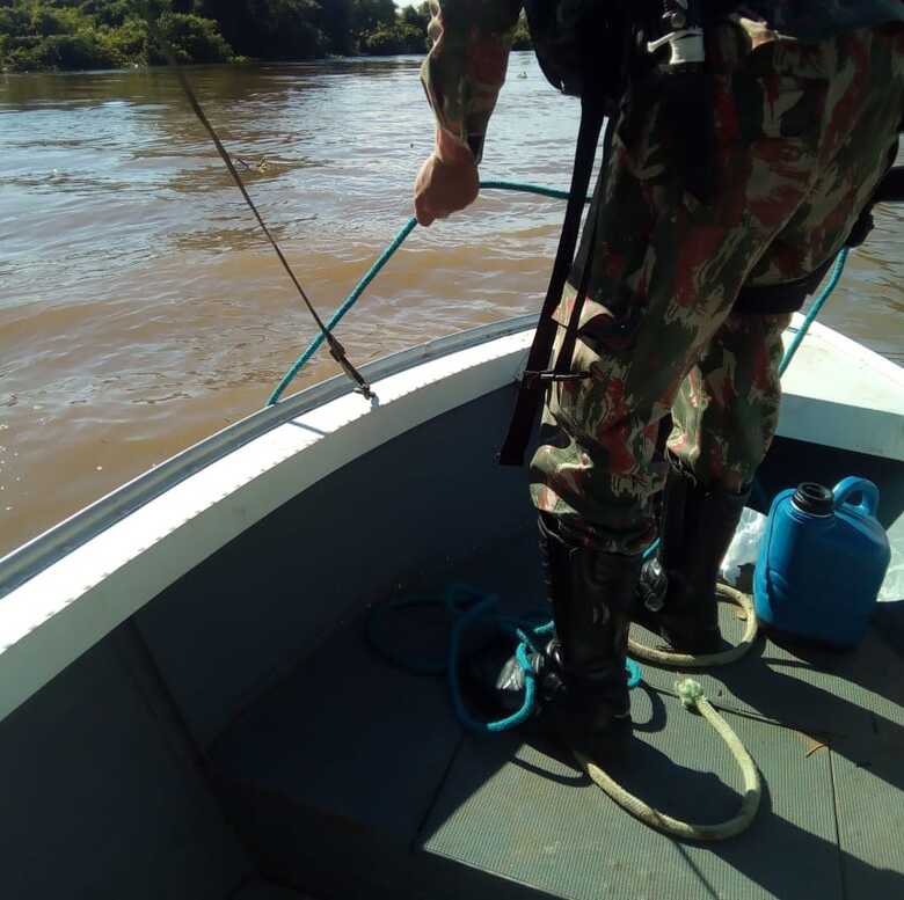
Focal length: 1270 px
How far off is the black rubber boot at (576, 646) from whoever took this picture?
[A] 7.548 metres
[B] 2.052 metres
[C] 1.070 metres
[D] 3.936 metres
B
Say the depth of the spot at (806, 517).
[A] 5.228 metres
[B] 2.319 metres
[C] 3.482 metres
B
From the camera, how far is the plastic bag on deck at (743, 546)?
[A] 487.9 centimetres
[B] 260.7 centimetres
B
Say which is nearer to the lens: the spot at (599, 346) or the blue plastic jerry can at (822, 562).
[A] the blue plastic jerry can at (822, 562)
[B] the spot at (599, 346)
B
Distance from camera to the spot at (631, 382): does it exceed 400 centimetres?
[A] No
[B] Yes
A
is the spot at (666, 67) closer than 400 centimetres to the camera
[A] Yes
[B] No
A
